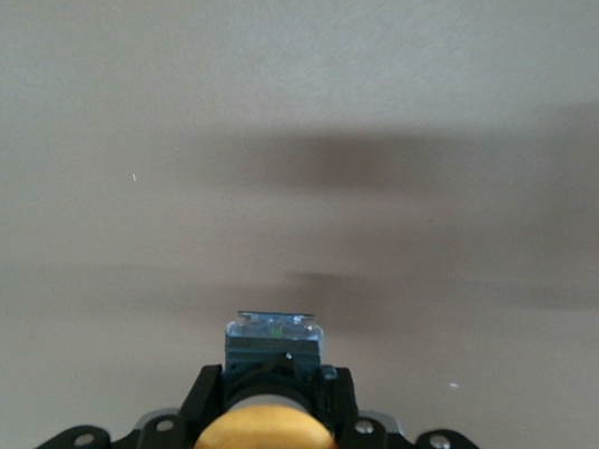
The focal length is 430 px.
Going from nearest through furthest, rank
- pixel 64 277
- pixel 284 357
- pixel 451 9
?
pixel 284 357 → pixel 451 9 → pixel 64 277

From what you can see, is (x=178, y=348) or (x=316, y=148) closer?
(x=316, y=148)

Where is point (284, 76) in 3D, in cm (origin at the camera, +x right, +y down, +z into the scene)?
(-0.8, -7.8, 22.9)

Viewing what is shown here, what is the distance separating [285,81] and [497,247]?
14.7cm

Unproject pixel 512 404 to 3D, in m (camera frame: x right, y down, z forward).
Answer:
(0.132, 0.112, 0.259)

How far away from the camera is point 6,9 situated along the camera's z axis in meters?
0.240

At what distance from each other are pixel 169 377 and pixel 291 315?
0.499 feet

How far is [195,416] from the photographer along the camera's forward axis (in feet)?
0.406

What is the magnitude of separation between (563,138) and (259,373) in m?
0.191

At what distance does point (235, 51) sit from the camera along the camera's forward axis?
229mm

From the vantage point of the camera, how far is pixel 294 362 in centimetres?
15.2

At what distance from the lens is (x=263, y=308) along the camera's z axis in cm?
26.5

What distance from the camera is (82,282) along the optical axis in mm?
278

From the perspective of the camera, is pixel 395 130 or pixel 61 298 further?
pixel 61 298

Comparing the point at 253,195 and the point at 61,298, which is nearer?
the point at 253,195

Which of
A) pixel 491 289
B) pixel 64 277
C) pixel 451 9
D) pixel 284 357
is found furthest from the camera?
pixel 64 277

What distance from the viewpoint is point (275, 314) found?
0.179 m

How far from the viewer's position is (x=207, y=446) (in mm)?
109

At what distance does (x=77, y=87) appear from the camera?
246mm

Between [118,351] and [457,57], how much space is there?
10.71 inches

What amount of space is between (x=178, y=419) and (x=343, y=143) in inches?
6.34

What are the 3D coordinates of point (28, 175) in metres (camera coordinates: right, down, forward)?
(-0.165, -0.030, 0.264)

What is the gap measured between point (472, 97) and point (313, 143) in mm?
85
